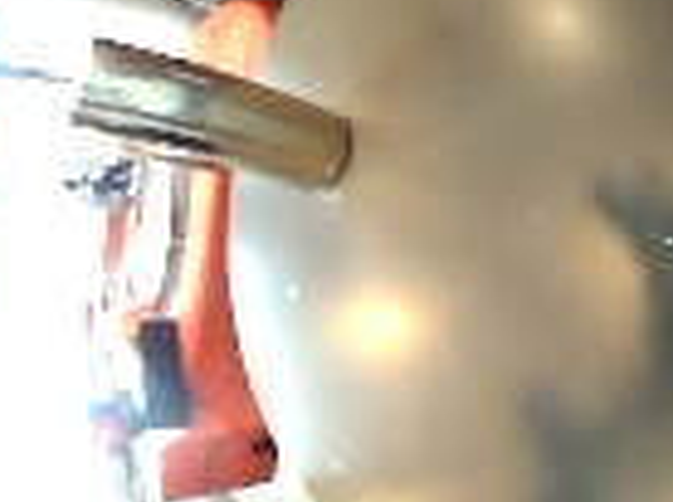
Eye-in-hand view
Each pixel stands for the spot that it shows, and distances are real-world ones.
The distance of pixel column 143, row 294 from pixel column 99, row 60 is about 2328mm.
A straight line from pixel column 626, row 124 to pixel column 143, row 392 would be 1208mm long.
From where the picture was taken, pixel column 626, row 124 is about 192mm away.
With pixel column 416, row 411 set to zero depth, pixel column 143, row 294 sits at 1944mm.
